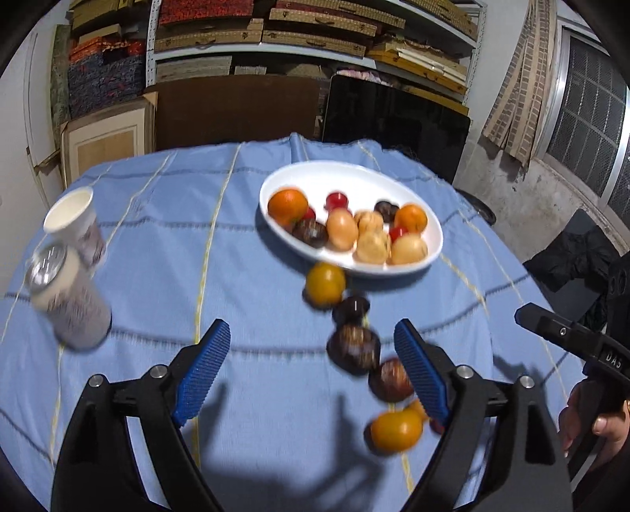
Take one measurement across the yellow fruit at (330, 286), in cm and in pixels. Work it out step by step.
Real size ≈ 3.7 cm
Opposite edges: (305, 283), (345, 289)
Apparent size = √((345 − 305)² + (289 − 283)²) = 40 px
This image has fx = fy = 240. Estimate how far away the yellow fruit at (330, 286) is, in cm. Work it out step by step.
Distance from the camera = focal length × real size ÷ apparent size = 240 × 3.7 ÷ 40 = 22.2 cm
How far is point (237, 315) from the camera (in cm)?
21.1
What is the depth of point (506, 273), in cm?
31.3
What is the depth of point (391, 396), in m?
0.17
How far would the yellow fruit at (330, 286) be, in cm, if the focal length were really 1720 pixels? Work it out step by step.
Distance from the camera = focal length × real size ÷ apparent size = 1720 × 3.7 ÷ 40 = 159.1 cm
